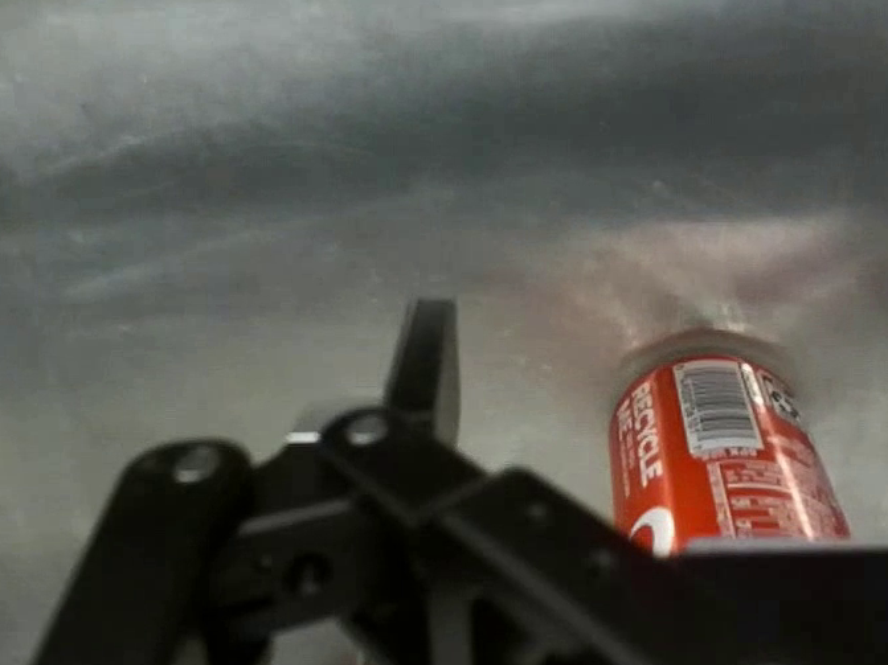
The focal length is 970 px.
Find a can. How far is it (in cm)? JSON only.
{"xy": [721, 483], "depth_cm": 22.4}
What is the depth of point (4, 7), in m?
0.232
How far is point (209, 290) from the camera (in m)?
0.265
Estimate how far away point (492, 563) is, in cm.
8.5
